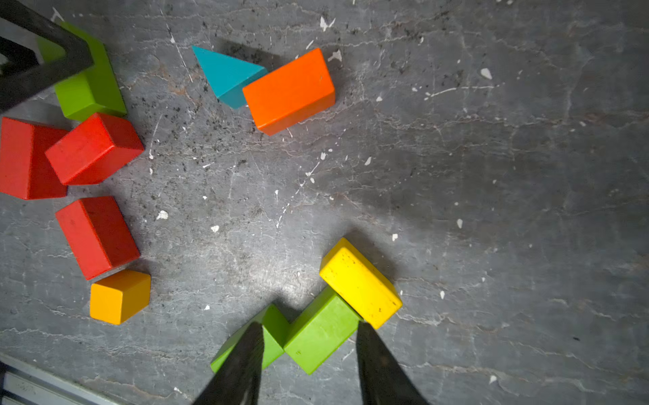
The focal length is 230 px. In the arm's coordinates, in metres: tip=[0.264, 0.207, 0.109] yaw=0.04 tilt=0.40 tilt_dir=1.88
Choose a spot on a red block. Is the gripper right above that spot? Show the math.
Red block: at (98, 148)
Going straight down, the gripper lands at: (327, 268)
Offset right in the image ≈ -0.180 m
Offset up in the image ≈ 0.082 m
Image right, in the arm's axes = (cos(yaw), sin(yaw)) = (cos(0.04), sin(0.04)) = (0.999, 0.040)
Image up, in the arm's axes = (-sin(yaw), cos(yaw)) = (-0.040, 0.999)
Move = offset right * image right + offset up * image up = -0.180 * (0.999, 0.040) + 0.082 * (-0.040, 0.999) = (-0.183, 0.075) m
Goal = tip + move = (0.264, 0.207) + (-0.183, 0.075) = (0.081, 0.282) m
Distance to move = sqrt((-0.183)^2 + 0.075^2) = 0.198 m
Lined up (within 0.02 m)? 0.198 >= 0.02, so no
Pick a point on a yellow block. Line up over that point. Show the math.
Yellow block: at (120, 293)
Going straight down, the gripper lands at: (327, 268)
Offset right in the image ≈ -0.170 m
Offset up in the image ≈ -0.027 m
Image right, in the arm's axes = (cos(yaw), sin(yaw)) = (cos(0.04), sin(0.04)) = (0.999, 0.040)
Image up, in the arm's axes = (-sin(yaw), cos(yaw)) = (-0.040, 0.999)
Move = offset right * image right + offset up * image up = -0.170 * (0.999, 0.040) + (-0.027) * (-0.040, 0.999) = (-0.169, -0.034) m
Goal = tip + move = (0.264, 0.207) + (-0.169, -0.034) = (0.095, 0.173) m
Distance to move = sqrt((-0.169)^2 + (-0.034)^2) = 0.172 m
Lined up already (within 0.02 m)? 0.172 >= 0.02, so no
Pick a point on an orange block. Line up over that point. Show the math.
Orange block: at (294, 91)
Going straight down, the gripper lands at: (327, 268)
Offset right in the image ≈ -0.023 m
Offset up in the image ≈ 0.116 m
Image right, in the arm's axes = (cos(yaw), sin(yaw)) = (cos(0.04), sin(0.04)) = (0.999, 0.040)
Image up, in the arm's axes = (-sin(yaw), cos(yaw)) = (-0.040, 0.999)
Move = offset right * image right + offset up * image up = -0.023 * (0.999, 0.040) + 0.116 * (-0.040, 0.999) = (-0.028, 0.115) m
Goal = tip + move = (0.264, 0.207) + (-0.028, 0.115) = (0.236, 0.322) m
Distance to move = sqrt((-0.028)^2 + 0.115^2) = 0.118 m
Lined up already (within 0.02 m)? 0.118 >= 0.02, so no
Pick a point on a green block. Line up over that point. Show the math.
Green block: at (89, 93)
Going straight down, the gripper lands at: (327, 268)
Offset right in the image ≈ -0.183 m
Offset up in the image ≈ 0.120 m
Image right, in the arm's axes = (cos(yaw), sin(yaw)) = (cos(0.04), sin(0.04)) = (0.999, 0.040)
Image up, in the arm's axes = (-sin(yaw), cos(yaw)) = (-0.040, 0.999)
Move = offset right * image right + offset up * image up = -0.183 * (0.999, 0.040) + 0.120 * (-0.040, 0.999) = (-0.188, 0.113) m
Goal = tip + move = (0.264, 0.207) + (-0.188, 0.113) = (0.076, 0.320) m
Distance to move = sqrt((-0.188)^2 + 0.113^2) = 0.219 m
Lined up already (within 0.02 m)? 0.219 >= 0.02, so no
